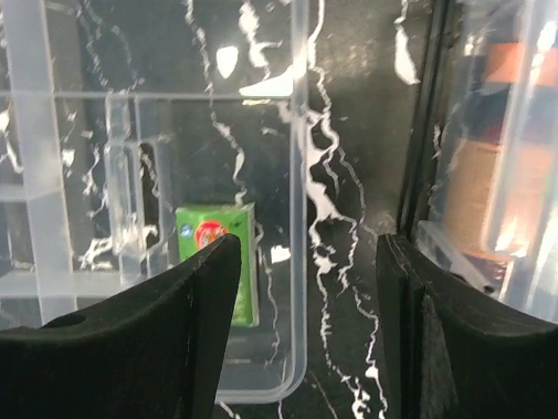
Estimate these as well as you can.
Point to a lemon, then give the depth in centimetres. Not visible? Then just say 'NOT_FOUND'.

NOT_FOUND

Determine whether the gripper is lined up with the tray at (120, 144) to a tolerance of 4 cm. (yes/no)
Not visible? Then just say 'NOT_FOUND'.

no

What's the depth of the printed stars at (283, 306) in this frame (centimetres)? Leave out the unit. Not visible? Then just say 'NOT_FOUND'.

NOT_FOUND

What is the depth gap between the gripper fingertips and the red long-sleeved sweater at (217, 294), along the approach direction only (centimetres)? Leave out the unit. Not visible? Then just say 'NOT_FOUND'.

NOT_FOUND

